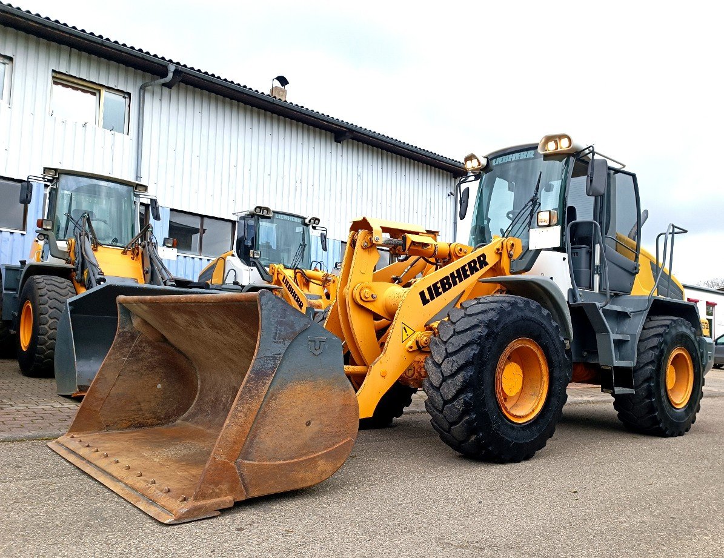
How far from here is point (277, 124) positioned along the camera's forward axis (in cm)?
1627

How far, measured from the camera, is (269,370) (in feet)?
10.7

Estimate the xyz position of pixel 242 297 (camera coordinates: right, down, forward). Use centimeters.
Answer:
(-67, 11, 343)

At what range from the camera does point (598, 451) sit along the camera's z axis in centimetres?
520

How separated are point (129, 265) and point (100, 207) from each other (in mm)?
1111

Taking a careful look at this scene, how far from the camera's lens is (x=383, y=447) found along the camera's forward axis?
4.88 meters

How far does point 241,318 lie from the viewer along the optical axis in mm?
3658

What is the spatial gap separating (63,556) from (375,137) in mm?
16098

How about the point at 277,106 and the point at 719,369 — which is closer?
the point at 277,106

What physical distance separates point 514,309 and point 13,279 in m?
8.12

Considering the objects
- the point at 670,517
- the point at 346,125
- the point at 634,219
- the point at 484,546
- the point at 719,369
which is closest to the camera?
the point at 484,546

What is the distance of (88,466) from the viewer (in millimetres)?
3748

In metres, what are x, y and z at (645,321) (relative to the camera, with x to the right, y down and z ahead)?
(2.87, 0.43, 6.15)

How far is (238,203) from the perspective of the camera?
1546 centimetres

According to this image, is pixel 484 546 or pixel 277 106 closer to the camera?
pixel 484 546

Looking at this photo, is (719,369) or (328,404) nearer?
(328,404)

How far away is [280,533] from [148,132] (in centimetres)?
1286

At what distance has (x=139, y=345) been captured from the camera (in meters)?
4.56

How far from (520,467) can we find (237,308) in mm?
2331

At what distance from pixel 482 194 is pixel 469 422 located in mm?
2968

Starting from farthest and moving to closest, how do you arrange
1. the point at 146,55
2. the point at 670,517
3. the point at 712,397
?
the point at 146,55 > the point at 712,397 > the point at 670,517

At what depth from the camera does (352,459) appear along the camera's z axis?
438 centimetres

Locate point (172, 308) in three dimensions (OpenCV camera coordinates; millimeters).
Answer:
(-1302, 204, 4180)
